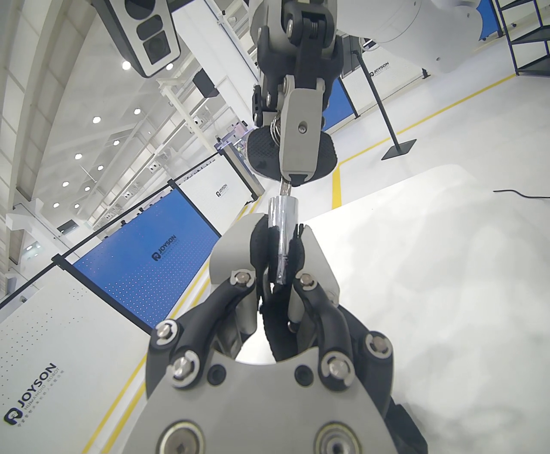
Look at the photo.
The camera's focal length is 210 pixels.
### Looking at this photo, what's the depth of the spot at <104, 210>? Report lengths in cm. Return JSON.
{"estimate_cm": 620.6}

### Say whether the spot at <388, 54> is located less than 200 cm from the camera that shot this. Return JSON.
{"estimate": false}

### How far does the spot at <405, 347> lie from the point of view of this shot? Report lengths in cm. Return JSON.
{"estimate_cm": 26.8}

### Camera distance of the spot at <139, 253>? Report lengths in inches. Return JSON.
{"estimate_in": 82.2}

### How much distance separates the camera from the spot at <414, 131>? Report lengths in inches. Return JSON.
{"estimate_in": 89.5}

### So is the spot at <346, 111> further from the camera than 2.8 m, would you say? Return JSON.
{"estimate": true}

